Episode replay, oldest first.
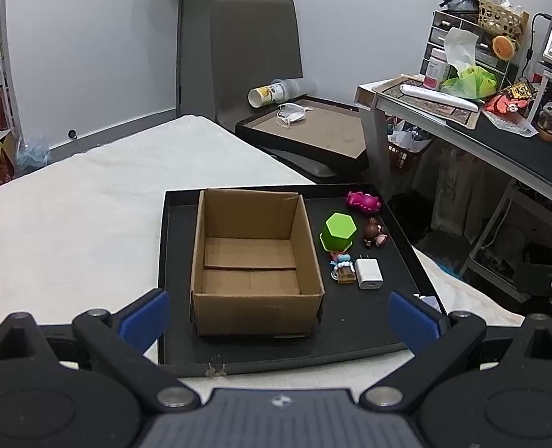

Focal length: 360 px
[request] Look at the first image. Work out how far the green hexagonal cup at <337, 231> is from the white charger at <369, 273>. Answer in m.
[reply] The direct distance between the green hexagonal cup at <337, 231> and the white charger at <369, 273> works out to 0.085 meters.
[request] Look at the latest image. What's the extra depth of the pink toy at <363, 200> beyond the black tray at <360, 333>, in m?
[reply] Behind the black tray at <360, 333>, at a greater camera distance, sits the pink toy at <363, 200>, by 0.182 meters.
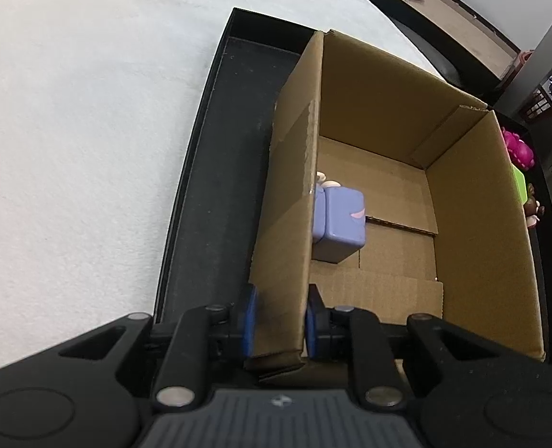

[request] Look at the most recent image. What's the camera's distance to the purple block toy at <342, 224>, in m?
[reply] The camera sees the purple block toy at <342, 224> at a depth of 0.206 meters.
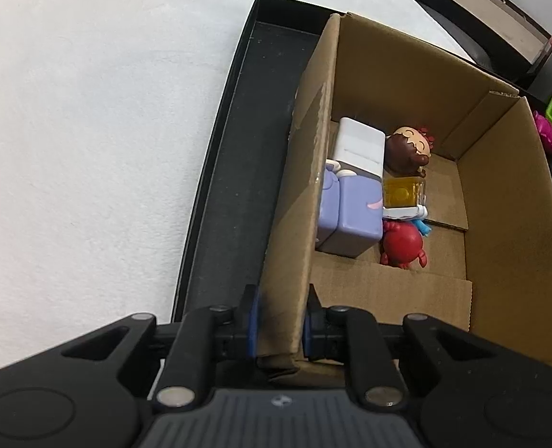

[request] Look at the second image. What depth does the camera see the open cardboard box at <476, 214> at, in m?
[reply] In camera coordinates, the open cardboard box at <476, 214> has a depth of 0.232 meters.
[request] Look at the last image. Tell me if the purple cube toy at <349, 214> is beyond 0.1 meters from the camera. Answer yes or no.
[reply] yes
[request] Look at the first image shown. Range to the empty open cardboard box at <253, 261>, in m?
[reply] The distance between the lens and the empty open cardboard box at <253, 261> is 0.548 meters.
